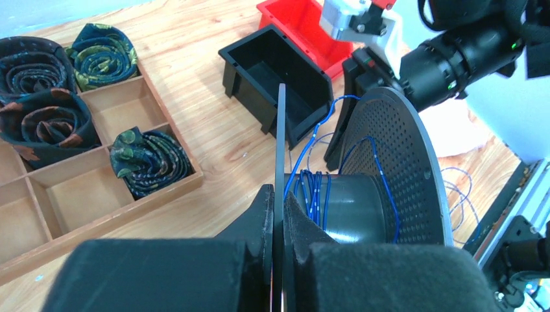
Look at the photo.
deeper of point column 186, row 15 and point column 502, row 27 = point column 186, row 15
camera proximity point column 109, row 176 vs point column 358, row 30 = point column 358, row 30
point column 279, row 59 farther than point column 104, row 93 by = 11.5 cm
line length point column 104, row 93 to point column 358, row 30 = 34.9 cm
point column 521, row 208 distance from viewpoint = 57.0 cm
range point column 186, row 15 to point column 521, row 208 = 77.5 cm
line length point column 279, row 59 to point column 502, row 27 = 33.4 cm
